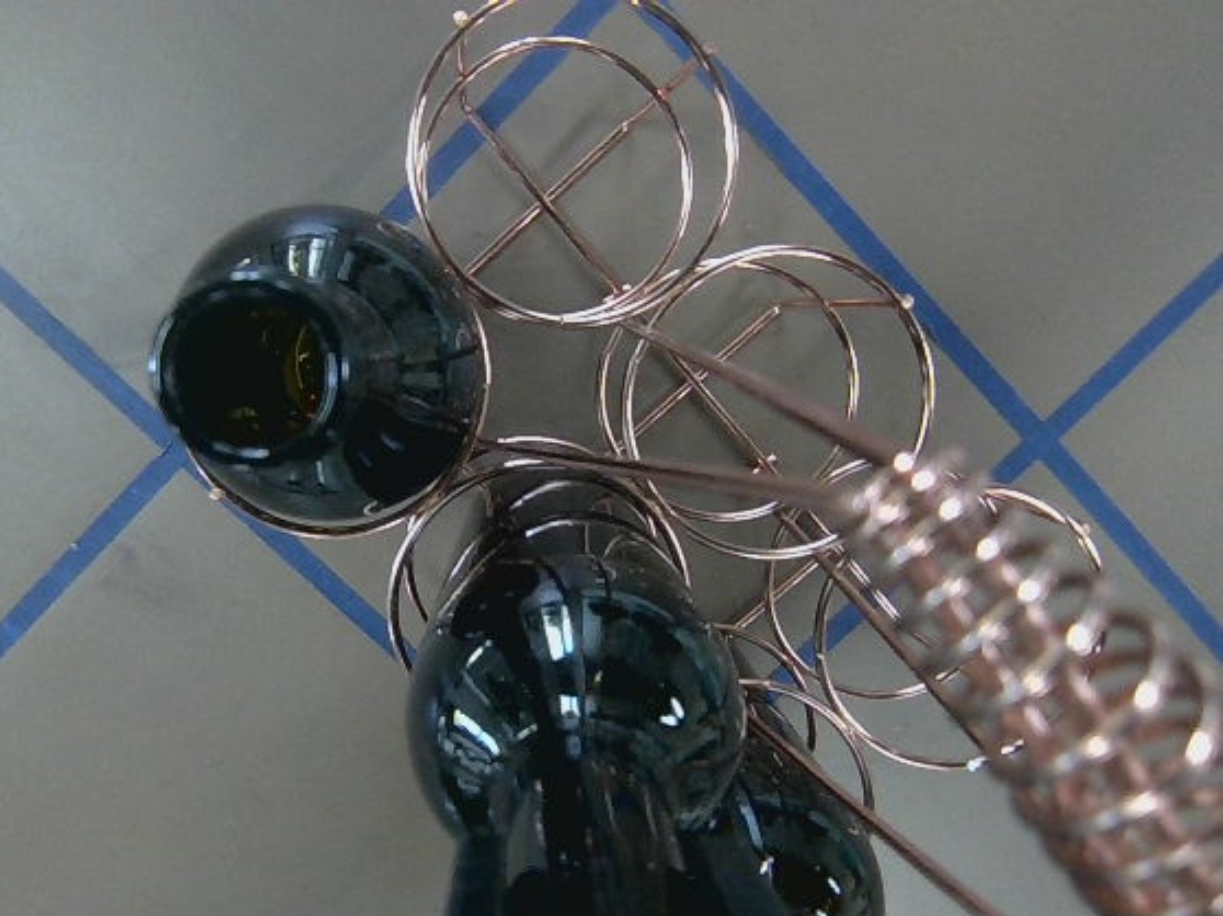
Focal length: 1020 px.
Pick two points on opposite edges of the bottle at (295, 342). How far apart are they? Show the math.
True size ≈ 7.3 cm
Endpoints: (208, 255), (439, 486)
Size in pixels = √((439 − 208)² + (486 − 255)²) = 327 px
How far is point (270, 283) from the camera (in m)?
0.186
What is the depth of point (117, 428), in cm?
39.2
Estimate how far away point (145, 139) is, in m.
0.370
